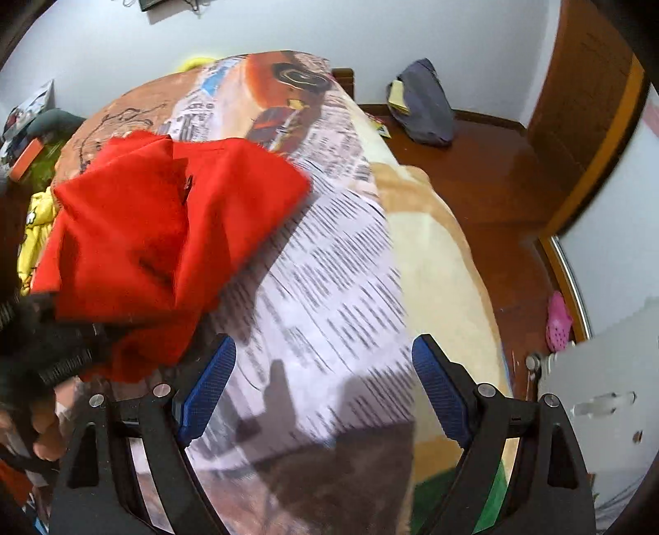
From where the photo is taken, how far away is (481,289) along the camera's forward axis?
210 mm

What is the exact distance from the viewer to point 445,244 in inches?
8.43

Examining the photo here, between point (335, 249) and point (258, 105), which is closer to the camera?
point (335, 249)

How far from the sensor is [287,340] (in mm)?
161

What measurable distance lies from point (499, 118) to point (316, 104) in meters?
1.646

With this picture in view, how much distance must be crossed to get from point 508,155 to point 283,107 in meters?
1.429

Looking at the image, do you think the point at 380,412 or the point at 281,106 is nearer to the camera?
the point at 380,412

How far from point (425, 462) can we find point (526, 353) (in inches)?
31.87

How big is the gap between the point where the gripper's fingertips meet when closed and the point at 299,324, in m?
0.040

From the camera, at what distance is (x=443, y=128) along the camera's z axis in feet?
3.311

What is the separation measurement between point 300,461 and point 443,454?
88mm

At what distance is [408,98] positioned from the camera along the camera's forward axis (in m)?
0.975

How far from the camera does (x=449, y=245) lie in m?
0.216

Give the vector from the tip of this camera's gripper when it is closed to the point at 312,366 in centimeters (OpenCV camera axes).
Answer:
(-0.7, 2.2, 2.1)

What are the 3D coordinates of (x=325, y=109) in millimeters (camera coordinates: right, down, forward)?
(7, -287, 382)

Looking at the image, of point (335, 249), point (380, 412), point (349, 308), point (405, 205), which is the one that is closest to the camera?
point (380, 412)

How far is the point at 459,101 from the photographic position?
3.713ft

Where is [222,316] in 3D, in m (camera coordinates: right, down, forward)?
(-0.074, 0.033, 0.177)

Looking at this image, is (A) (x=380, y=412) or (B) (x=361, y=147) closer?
(A) (x=380, y=412)

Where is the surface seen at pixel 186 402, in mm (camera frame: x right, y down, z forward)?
(-42, 40, 63)

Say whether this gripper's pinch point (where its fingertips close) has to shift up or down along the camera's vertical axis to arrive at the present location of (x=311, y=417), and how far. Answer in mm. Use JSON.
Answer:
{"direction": "down", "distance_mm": 50}

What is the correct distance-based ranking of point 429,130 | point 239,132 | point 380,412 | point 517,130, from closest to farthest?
point 380,412 < point 239,132 < point 429,130 < point 517,130

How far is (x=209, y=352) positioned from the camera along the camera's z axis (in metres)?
0.091

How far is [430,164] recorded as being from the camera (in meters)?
1.040

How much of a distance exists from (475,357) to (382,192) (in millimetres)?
172

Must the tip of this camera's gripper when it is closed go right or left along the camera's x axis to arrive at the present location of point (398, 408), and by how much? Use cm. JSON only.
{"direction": "right", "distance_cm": 4.4}

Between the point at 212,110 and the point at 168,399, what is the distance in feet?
1.522
